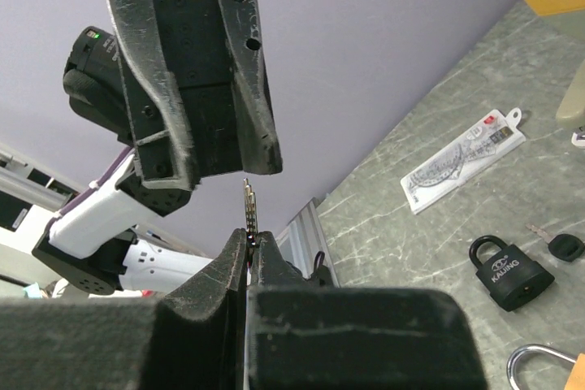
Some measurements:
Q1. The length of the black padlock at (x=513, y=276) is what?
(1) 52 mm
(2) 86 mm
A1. (2) 86 mm

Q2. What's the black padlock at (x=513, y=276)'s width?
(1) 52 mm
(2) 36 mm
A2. (1) 52 mm

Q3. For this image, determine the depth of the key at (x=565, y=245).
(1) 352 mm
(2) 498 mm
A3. (1) 352 mm

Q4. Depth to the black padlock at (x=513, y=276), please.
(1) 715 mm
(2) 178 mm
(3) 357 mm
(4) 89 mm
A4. (3) 357 mm

